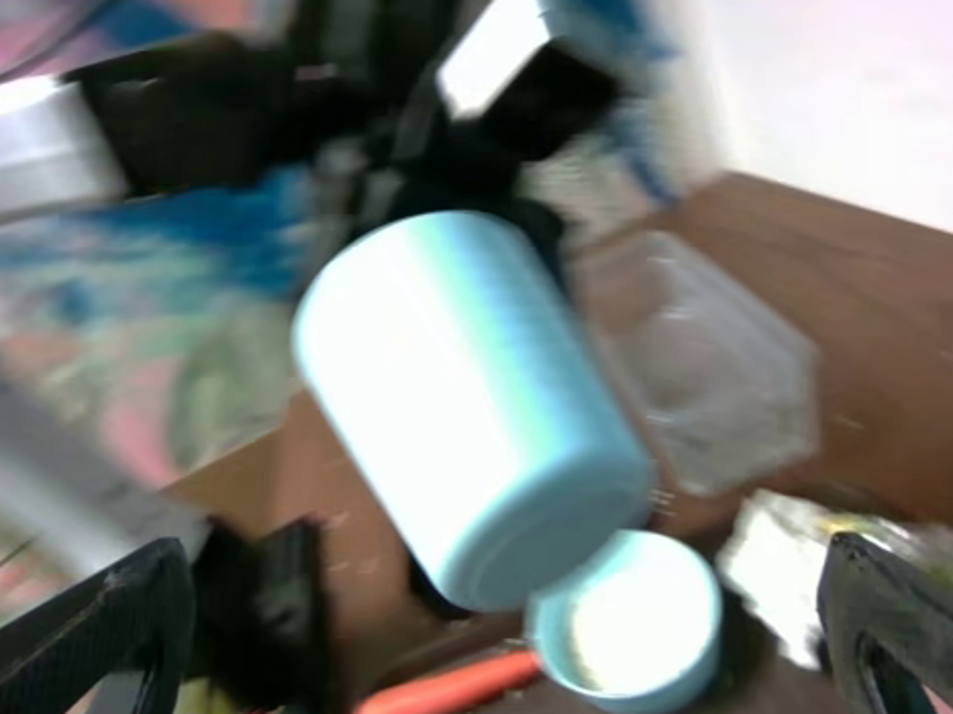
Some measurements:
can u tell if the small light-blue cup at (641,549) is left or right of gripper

Hmm, right.

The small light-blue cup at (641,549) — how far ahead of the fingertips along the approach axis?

I'd say 29.3 cm.

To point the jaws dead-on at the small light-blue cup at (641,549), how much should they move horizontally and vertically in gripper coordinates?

You'd move 9.0 cm to the right and 25.0 cm down.

